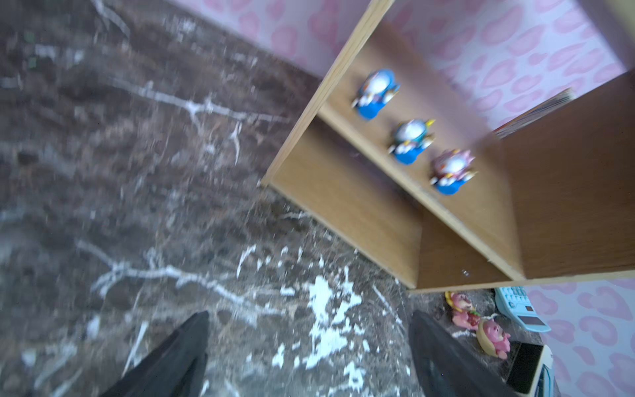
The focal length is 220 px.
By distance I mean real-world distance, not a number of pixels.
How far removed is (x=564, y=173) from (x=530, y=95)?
45.3 cm

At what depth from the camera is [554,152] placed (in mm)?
313

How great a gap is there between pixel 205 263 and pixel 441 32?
0.603 meters

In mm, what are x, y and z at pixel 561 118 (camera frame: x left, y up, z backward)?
(-373, 109, -329)

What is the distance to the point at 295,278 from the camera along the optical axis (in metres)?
0.310

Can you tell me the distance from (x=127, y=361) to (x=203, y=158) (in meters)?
0.221

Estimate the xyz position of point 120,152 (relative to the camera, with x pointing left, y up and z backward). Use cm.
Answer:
(22.7, 5.0, -26.6)

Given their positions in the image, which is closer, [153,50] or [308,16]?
[153,50]

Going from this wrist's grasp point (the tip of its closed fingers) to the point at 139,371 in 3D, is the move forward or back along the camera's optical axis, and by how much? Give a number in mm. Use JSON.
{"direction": "back", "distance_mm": 31}

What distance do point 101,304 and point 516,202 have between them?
0.517 m

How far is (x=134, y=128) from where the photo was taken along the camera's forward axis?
28.2 cm

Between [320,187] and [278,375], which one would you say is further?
[320,187]

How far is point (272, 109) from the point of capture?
0.405 meters

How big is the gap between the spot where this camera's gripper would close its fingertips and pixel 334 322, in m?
0.250

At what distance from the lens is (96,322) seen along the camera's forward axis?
206 mm

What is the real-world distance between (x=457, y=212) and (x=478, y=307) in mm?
372

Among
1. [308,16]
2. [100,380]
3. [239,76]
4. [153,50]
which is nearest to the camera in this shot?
[100,380]

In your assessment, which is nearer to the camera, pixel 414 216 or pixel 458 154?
pixel 458 154

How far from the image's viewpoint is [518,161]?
0.353m

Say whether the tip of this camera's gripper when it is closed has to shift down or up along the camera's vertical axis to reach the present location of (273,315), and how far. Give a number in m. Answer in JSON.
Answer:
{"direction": "down", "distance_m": 0.089}

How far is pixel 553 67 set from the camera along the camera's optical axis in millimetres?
525

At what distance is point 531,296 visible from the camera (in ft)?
2.132

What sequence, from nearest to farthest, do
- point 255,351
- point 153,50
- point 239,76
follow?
point 255,351
point 153,50
point 239,76

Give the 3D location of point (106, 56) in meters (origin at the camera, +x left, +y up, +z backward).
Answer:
(0.274, 0.179, -0.299)

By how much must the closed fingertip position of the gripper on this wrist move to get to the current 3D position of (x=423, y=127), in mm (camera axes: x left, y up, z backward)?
(-111, 115, -123)

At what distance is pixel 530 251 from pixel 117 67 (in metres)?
0.577

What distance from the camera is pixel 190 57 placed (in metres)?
0.363
